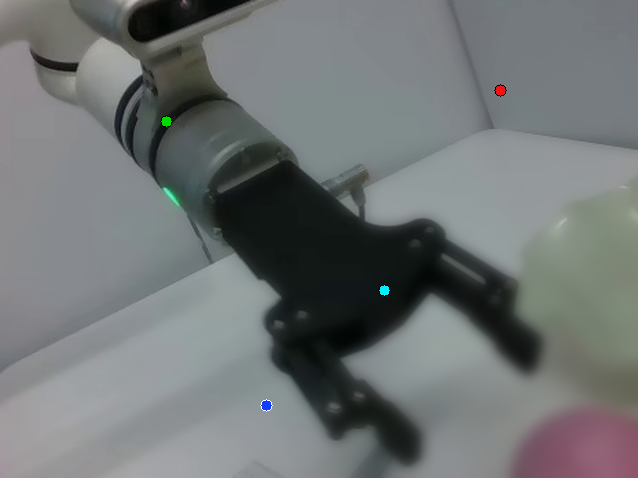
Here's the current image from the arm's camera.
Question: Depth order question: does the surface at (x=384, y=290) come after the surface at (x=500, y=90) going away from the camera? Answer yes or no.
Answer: No.

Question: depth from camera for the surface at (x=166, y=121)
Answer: 0.392 m.

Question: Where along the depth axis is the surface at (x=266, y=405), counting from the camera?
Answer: 0.569 m.

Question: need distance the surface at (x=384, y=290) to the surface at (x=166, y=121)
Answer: 0.141 m.

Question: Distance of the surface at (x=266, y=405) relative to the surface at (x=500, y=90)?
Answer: 0.496 m.

